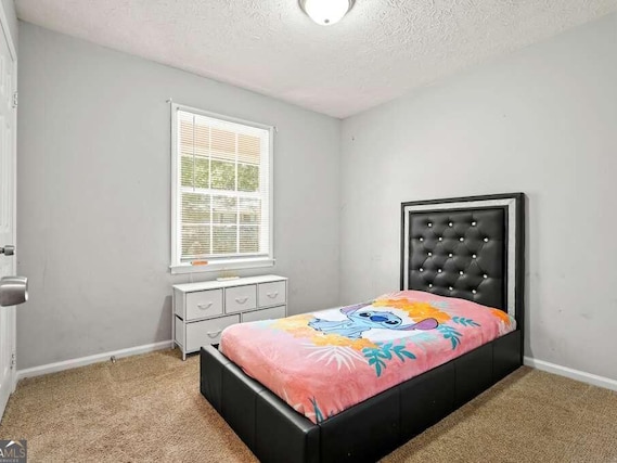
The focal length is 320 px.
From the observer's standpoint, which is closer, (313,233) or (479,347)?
(479,347)

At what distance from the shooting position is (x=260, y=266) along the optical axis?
11.3 ft

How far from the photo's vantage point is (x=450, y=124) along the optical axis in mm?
3032

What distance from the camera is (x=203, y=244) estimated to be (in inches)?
122

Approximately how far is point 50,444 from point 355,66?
328cm

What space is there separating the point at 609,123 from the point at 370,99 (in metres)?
2.03

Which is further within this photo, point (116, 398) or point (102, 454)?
point (116, 398)

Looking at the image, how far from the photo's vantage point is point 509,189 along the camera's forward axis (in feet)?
8.71

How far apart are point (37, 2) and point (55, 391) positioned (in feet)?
8.32

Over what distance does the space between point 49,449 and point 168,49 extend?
274 centimetres

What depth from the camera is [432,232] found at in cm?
304

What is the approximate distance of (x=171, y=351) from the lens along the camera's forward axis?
2.79 m

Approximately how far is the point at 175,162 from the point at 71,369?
1831 mm

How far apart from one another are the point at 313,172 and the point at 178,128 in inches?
63.2

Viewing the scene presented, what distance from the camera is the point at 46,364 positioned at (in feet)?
7.66

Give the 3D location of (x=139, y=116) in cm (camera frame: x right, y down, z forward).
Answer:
(-144, -98, 272)

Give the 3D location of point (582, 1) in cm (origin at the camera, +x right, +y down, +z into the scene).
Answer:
(173, -145, 205)

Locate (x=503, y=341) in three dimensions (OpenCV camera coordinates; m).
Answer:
(1.38, 0.78, 2.30)

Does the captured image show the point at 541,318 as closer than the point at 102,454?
No

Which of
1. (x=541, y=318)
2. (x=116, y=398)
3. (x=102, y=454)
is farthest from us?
(x=541, y=318)

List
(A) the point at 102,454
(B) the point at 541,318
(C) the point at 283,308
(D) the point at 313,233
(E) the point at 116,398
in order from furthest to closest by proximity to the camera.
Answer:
(D) the point at 313,233
(C) the point at 283,308
(B) the point at 541,318
(E) the point at 116,398
(A) the point at 102,454

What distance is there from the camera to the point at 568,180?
2362 millimetres

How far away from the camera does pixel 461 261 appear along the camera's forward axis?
2.80 m
